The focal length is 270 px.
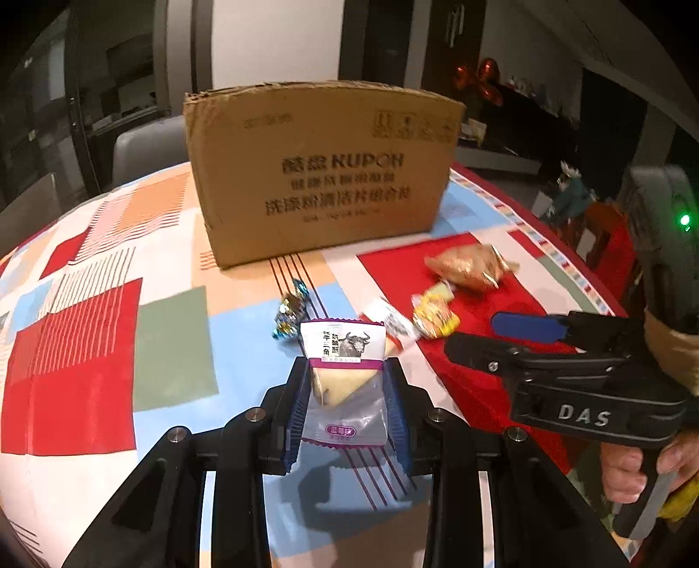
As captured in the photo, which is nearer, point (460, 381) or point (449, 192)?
point (460, 381)

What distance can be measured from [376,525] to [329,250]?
0.23 m

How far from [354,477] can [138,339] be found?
0.630ft

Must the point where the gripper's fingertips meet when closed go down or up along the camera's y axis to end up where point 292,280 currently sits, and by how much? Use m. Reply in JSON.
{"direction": "up", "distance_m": 0.049}

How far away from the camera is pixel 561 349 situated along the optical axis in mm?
188

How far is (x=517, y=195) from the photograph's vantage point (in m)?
2.29

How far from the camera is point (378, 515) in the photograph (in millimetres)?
111

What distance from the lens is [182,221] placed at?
0.926 ft

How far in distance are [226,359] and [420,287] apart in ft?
0.55

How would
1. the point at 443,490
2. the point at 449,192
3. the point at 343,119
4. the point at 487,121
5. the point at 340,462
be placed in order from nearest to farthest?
1. the point at 443,490
2. the point at 340,462
3. the point at 343,119
4. the point at 449,192
5. the point at 487,121

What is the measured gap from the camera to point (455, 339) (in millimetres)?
139

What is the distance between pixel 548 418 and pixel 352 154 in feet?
0.68

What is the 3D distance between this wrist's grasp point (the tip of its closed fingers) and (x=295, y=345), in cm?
6.4

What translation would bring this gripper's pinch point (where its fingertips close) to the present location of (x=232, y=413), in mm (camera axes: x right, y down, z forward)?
(-70, 38, 15)

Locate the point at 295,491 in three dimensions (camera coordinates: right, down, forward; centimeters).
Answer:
(-2.8, 10.7, 11.8)

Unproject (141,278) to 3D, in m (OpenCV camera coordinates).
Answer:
(-0.207, -0.019, 0.214)

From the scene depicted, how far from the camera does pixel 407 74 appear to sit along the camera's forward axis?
1852 millimetres

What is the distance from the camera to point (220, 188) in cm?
17.0

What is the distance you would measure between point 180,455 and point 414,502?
12.7 cm

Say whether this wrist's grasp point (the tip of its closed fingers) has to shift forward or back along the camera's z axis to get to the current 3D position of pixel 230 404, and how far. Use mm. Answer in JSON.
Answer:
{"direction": "forward", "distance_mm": 19}

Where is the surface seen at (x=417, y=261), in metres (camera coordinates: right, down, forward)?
(0.069, -0.035, 0.255)

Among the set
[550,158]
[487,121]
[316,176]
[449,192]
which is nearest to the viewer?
[316,176]

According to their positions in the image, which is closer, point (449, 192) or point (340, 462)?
point (340, 462)

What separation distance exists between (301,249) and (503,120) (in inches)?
123.53

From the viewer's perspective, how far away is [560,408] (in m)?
0.07

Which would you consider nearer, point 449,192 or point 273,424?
point 273,424

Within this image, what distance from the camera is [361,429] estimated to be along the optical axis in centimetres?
10.7
